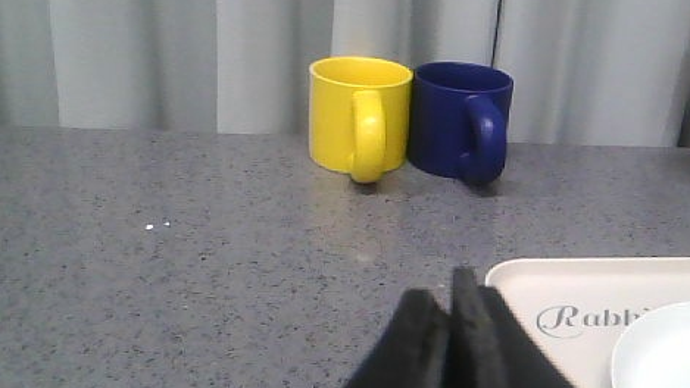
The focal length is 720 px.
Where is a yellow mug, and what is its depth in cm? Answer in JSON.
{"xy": [359, 100], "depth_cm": 57.3}
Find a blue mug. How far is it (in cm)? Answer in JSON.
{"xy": [461, 100], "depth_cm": 58.9}
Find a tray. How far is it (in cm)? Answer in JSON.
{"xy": [574, 306], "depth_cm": 45.6}
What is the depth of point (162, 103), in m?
0.676
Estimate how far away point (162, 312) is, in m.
0.416
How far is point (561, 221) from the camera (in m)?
0.569
